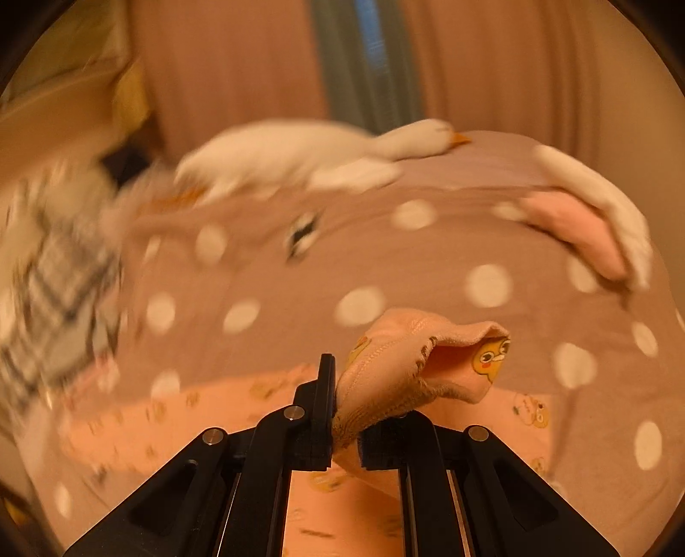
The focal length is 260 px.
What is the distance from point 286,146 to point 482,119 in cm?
87.1

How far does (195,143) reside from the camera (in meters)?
1.087

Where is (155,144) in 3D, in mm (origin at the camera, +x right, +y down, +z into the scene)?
(-1092, -885, 1077)

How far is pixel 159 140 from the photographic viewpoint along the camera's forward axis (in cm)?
106.0

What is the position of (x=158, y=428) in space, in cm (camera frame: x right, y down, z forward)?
(-27.2, 20.0, 28.6)

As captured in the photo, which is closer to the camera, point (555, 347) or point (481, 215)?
point (555, 347)

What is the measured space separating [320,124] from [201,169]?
0.319m

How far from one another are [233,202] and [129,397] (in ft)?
1.454

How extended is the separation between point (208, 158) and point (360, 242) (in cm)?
42.6

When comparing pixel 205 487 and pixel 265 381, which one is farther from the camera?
pixel 265 381

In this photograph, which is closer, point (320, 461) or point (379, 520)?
point (320, 461)

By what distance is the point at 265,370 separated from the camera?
13.42 inches

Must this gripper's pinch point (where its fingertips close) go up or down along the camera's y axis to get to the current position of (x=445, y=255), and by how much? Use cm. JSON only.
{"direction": "up", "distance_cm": 9.9}

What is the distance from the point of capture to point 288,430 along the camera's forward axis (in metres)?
0.070

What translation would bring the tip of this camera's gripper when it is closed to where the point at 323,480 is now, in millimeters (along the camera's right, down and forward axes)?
(-18, 152, 91)

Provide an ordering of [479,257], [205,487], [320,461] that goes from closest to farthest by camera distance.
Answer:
[205,487] → [320,461] → [479,257]

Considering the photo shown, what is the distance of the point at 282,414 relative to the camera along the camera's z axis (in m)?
0.076

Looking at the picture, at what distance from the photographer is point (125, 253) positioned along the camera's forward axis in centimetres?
52.6

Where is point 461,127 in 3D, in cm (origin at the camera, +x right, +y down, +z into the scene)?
(51.1, -70.9, 86.5)

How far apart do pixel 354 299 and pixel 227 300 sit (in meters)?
0.236

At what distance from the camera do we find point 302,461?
2.59 inches

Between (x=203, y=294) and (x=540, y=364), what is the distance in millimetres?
572

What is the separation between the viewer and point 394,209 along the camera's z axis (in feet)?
1.438

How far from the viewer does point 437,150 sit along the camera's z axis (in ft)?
2.214

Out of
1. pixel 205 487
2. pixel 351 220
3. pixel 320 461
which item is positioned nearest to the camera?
pixel 205 487

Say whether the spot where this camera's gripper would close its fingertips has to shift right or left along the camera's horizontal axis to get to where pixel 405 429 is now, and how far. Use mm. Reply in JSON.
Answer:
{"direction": "right", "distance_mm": 19}

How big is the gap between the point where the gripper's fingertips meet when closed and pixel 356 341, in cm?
22.2
